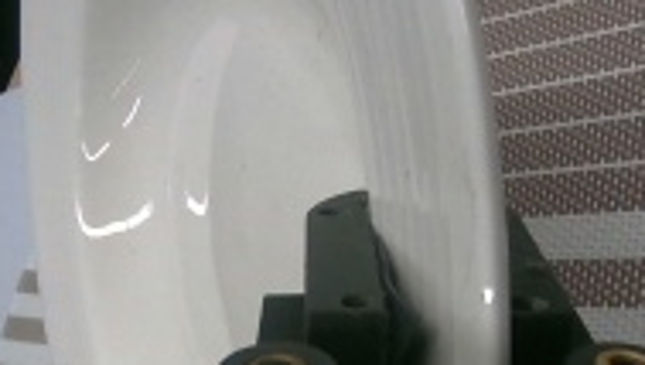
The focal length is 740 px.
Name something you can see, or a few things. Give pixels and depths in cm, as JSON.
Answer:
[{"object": "plate", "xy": [213, 172], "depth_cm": 20.0}]

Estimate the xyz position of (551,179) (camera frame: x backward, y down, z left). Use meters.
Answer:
(-0.184, -0.001, -0.057)

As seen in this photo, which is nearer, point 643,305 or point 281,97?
point 643,305

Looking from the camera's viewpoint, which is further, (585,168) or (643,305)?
(585,168)

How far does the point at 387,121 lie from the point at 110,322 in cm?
15.6

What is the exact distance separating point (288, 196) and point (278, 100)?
0.02 meters

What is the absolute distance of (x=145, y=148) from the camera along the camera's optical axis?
0.710ft

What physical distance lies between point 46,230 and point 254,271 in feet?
0.29

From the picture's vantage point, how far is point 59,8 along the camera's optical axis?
21.7 cm

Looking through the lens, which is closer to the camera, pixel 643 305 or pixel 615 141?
pixel 643 305

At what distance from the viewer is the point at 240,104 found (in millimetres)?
188

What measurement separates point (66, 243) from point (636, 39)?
172 millimetres

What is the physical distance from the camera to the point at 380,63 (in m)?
0.09

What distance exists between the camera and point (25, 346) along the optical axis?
328mm

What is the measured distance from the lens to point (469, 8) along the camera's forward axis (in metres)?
0.08

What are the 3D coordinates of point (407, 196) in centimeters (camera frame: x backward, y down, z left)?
(-8.9, 0.2, -1.0)

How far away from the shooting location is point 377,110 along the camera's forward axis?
94 millimetres

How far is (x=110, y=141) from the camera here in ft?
0.72
